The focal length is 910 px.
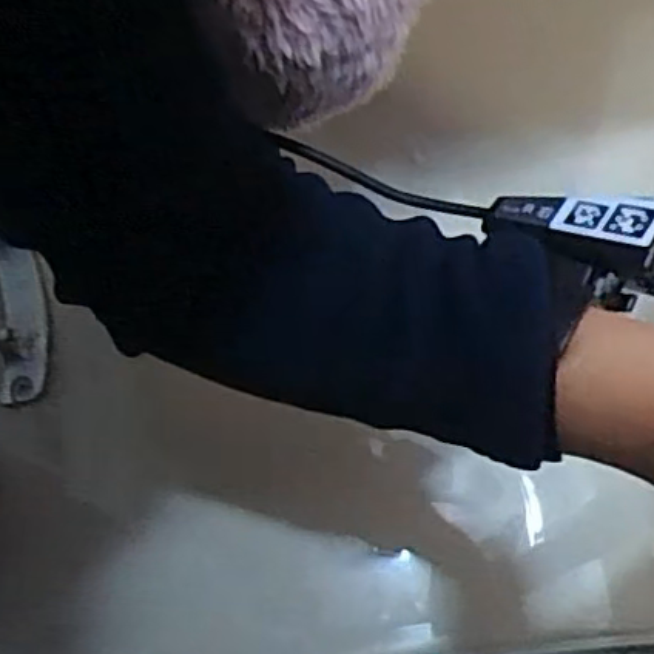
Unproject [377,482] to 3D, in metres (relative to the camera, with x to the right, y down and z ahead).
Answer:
(0.044, 0.135, 0.785)

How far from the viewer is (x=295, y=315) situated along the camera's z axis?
14.46 inches

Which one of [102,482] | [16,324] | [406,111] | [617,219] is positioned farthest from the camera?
[406,111]

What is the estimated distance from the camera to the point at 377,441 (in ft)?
2.633

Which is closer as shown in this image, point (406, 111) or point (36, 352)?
point (36, 352)

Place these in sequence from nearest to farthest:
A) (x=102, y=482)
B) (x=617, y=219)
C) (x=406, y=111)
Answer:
(x=617, y=219), (x=102, y=482), (x=406, y=111)

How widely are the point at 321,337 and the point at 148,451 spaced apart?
0.424m

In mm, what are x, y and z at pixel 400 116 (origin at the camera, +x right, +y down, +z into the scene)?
(61, -174, 764)

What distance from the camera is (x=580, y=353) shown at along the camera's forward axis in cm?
29.0

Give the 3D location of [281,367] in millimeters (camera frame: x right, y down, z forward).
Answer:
(-19, 17, 368)

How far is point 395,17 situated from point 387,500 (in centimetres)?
52.8

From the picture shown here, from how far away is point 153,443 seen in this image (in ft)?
2.480

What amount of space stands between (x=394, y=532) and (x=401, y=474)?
0.186 feet

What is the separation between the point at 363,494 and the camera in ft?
2.526

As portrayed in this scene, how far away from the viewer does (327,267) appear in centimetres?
36.8

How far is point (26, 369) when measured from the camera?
57.5cm

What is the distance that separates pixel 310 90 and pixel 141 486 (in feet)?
1.531

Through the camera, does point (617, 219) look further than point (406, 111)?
No

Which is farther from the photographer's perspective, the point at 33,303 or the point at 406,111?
the point at 406,111

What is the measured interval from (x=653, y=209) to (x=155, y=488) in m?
0.518

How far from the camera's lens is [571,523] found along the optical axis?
0.679 m

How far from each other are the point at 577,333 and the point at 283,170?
149 mm

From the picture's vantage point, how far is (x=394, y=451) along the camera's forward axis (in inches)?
32.00
